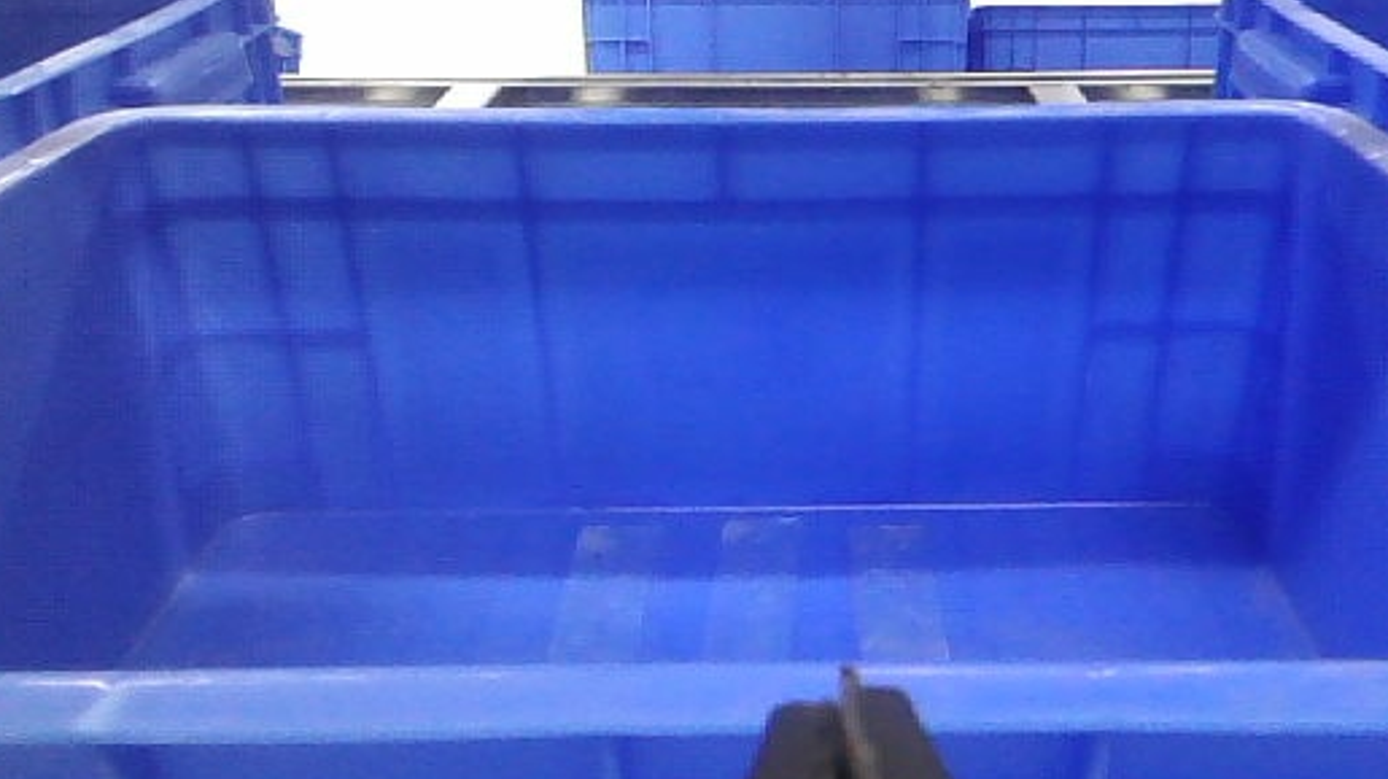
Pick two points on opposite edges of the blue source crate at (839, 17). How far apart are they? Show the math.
Real span ≈ 42.3 cm
Edge pixels: (586, 17), (966, 17)
Span in the image = 966 - 586 = 380 px
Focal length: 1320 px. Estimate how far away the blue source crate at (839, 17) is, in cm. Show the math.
Depth = focal length · real span / span in the image = 1320 · 42.3 / 380 = 146.9 cm
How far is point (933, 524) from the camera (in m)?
0.520
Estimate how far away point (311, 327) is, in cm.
48.6
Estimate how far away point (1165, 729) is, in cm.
18.1
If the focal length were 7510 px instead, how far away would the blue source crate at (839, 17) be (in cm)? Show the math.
Depth = focal length · real span / span in the image = 7510 · 42.3 / 380 = 836.0 cm
